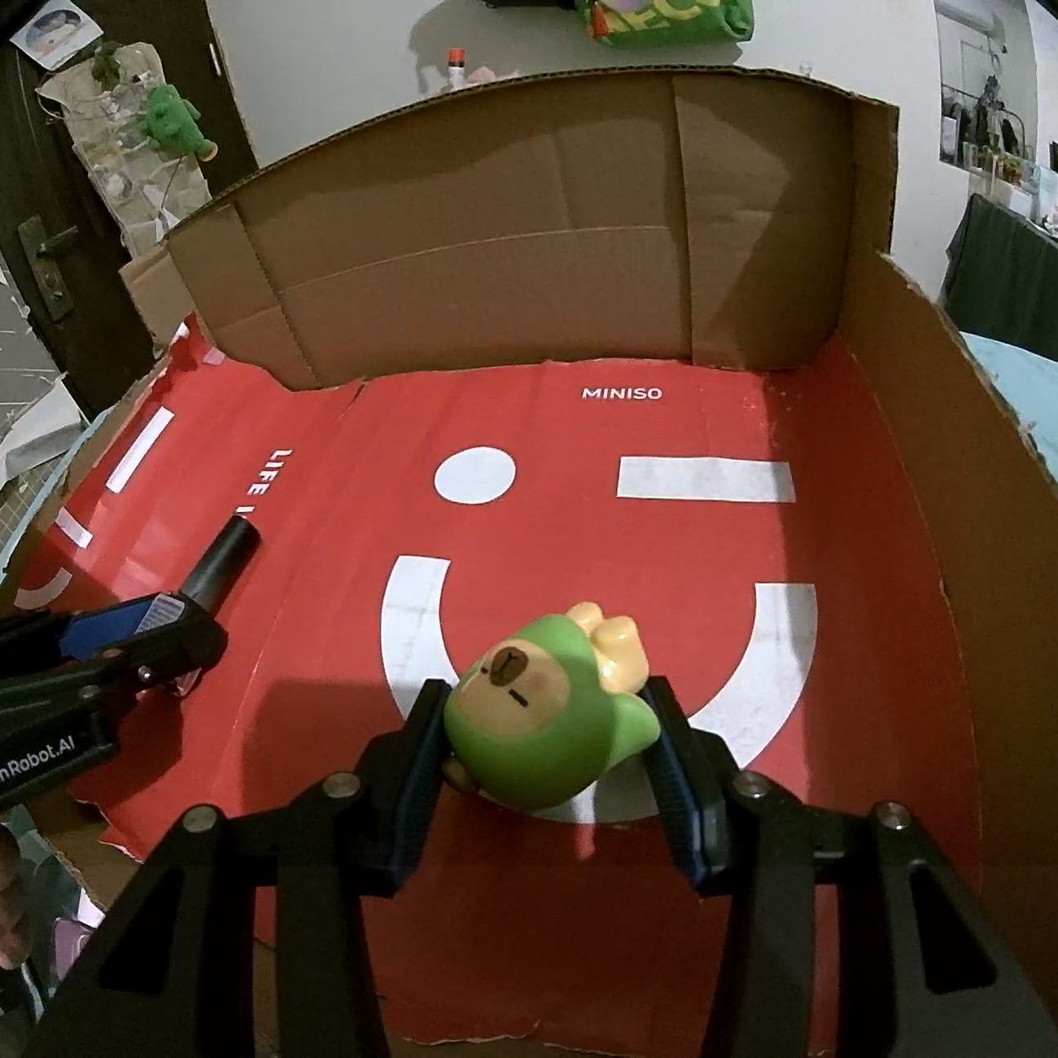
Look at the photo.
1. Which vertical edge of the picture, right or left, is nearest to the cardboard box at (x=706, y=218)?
Right
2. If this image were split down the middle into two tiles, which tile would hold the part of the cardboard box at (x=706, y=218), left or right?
Right
